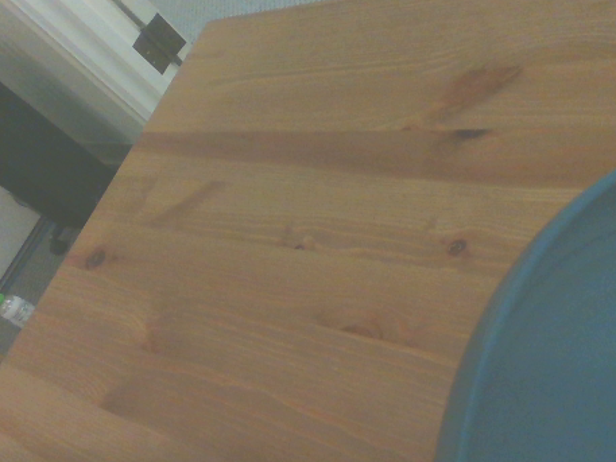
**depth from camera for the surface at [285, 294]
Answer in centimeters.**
The surface at [285, 294] is at a depth of 51.1cm.

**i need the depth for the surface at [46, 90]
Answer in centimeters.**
The range from the camera to the surface at [46, 90] is 226.3cm.

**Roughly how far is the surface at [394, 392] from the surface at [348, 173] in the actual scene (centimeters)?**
The direct distance between the surface at [394, 392] and the surface at [348, 173] works out to 17.0cm.

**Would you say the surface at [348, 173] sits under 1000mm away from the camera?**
Yes.

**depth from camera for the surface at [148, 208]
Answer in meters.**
The camera is separated from the surface at [148, 208] by 0.668m.

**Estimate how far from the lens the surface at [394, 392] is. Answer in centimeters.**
Measured from the camera, the surface at [394, 392] is 42.0cm away.

